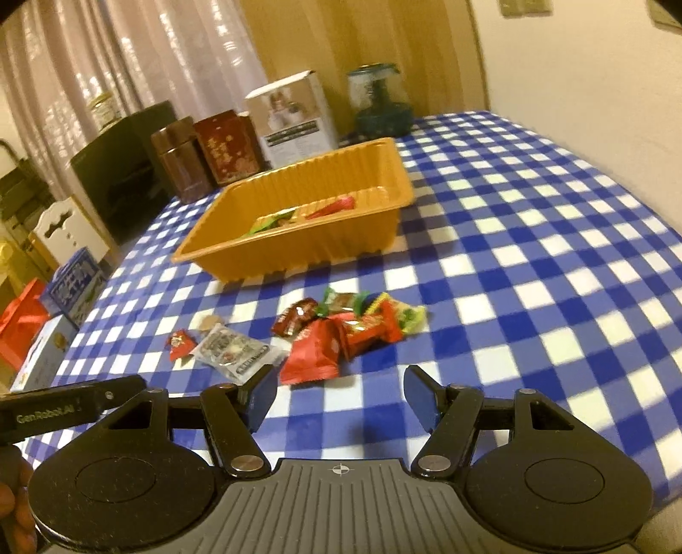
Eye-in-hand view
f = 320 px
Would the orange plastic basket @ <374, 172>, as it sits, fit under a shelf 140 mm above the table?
yep

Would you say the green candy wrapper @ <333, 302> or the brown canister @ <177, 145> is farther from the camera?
the brown canister

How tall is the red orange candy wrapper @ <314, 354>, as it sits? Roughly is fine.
26 mm

